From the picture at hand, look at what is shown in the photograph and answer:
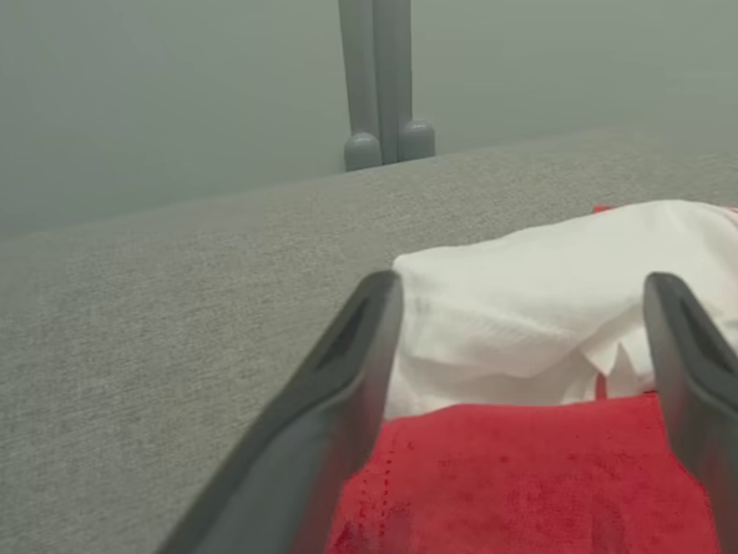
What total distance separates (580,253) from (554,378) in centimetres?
3.8

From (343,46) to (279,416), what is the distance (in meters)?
0.58

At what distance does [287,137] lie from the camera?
640 mm

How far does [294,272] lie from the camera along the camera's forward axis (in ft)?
0.92

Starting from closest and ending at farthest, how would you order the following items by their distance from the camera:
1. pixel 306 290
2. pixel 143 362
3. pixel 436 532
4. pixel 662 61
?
1. pixel 436 532
2. pixel 143 362
3. pixel 306 290
4. pixel 662 61

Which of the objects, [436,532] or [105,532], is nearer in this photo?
[436,532]

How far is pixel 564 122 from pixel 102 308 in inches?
25.03

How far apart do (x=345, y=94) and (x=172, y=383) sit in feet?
1.52

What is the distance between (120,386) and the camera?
232 millimetres

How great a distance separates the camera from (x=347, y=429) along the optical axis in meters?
0.08

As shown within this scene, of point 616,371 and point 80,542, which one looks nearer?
point 616,371

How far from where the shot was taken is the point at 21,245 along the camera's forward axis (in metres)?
0.32

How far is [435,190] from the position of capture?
34.0 centimetres

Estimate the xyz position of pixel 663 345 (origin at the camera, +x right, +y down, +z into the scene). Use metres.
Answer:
(0.045, 0.011, 0.087)

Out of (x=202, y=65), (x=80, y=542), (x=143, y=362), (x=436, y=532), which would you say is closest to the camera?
(x=436, y=532)

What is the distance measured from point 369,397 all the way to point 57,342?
203 millimetres

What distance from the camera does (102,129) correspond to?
0.58 metres

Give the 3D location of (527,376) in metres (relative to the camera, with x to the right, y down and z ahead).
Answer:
(0.041, 0.026, 0.153)

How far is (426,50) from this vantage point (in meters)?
0.64

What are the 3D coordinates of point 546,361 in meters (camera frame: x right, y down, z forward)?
(0.045, 0.022, 0.151)

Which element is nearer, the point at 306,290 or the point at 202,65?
the point at 306,290

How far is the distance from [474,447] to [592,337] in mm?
41

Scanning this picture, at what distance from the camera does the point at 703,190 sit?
321mm
